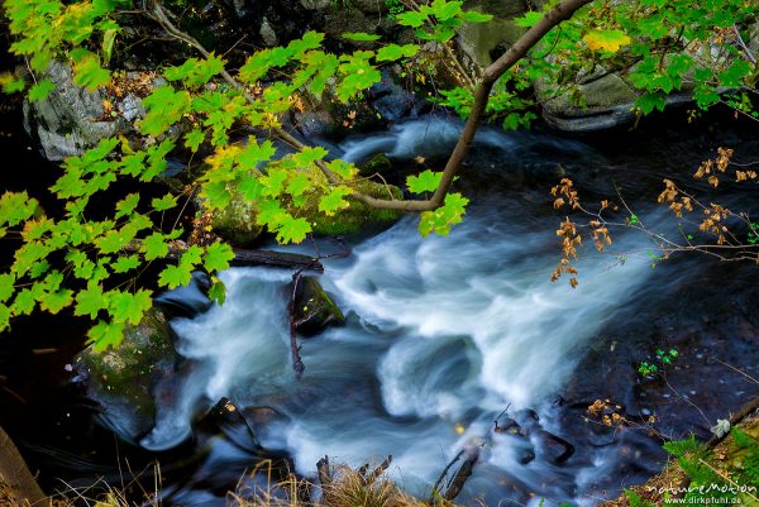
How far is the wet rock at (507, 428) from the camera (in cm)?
537.9
